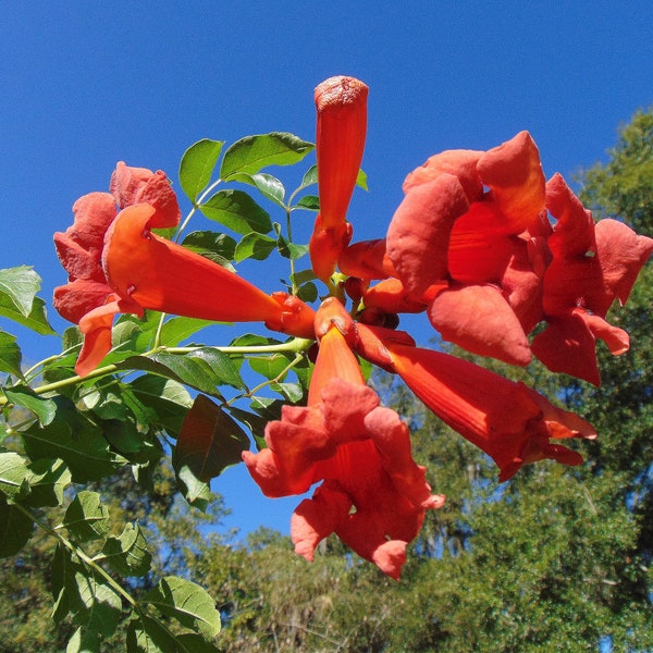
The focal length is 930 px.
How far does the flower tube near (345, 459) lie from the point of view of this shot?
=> Estimated at 23.9 cm.
